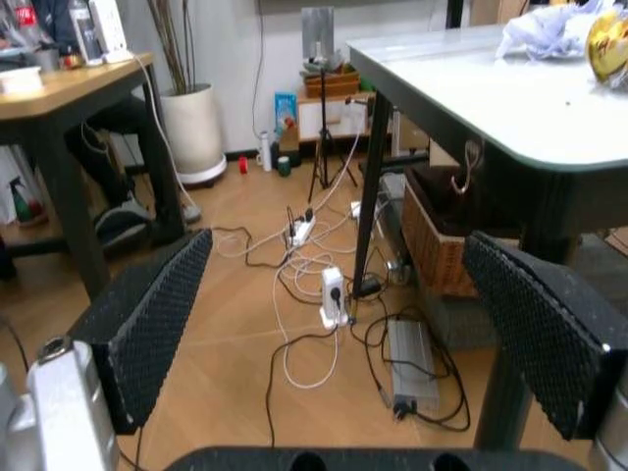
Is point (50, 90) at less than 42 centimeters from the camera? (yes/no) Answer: no
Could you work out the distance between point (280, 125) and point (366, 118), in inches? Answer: I'd say 25.8 inches.
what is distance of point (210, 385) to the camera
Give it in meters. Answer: I'd say 1.093 meters.
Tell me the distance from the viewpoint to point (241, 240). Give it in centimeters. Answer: It's roughly 175.9 centimeters from the lens.
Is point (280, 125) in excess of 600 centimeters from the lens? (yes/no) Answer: no
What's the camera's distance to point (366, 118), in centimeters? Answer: I'd estimate 232.3 centimeters.
